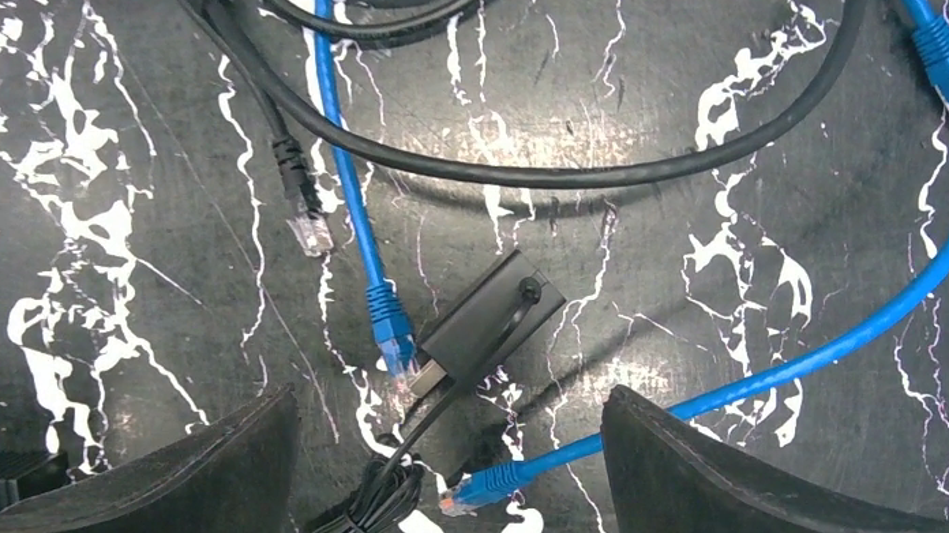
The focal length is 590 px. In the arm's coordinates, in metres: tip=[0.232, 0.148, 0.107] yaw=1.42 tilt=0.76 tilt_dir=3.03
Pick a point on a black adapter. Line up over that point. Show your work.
Black adapter: at (483, 310)
Spot straight below the gripper: (440, 355)
Error right in the image ≈ 0.016 m
Error up in the image ≈ 0.016 m
Image right, in the arm's axes = (cos(yaw), sin(yaw)) = (cos(1.42), sin(1.42)) = (0.150, 0.989)
Image up, in the arm's axes = (-sin(yaw), cos(yaw)) = (-0.989, 0.150)
Move = error right * image right + error up * image up = 0.016 * (0.150, 0.989) + 0.016 * (-0.989, 0.150) = (-0.013, 0.018) m
New position = tip + move = (0.232, 0.148) + (-0.013, 0.018) = (0.219, 0.166) m
Distance to move = sqrt((-0.013)^2 + 0.018^2) = 0.022 m
Lined up to begin with (within 0.02 m)? 0.022 >= 0.02, so no
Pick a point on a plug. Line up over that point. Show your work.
Plug: at (948, 59)
Spot straight below the gripper: (440, 355)
Error right in the image ≈ 0.186 m
Error up in the image ≈ 0.105 m
Image right, in the arm's axes = (cos(yaw), sin(yaw)) = (cos(1.42), sin(1.42)) = (0.150, 0.989)
Image up, in the arm's axes = (-sin(yaw), cos(yaw)) = (-0.989, 0.150)
Move = error right * image right + error up * image up = 0.186 * (0.150, 0.989) + 0.105 * (-0.989, 0.150) = (-0.076, 0.200) m
New position = tip + move = (0.232, 0.148) + (-0.076, 0.200) = (0.156, 0.348) m
Distance to move = sqrt((-0.076)^2 + 0.200^2) = 0.214 m
Lined up to begin with (within 0.02 m)? 0.214 >= 0.02, so no
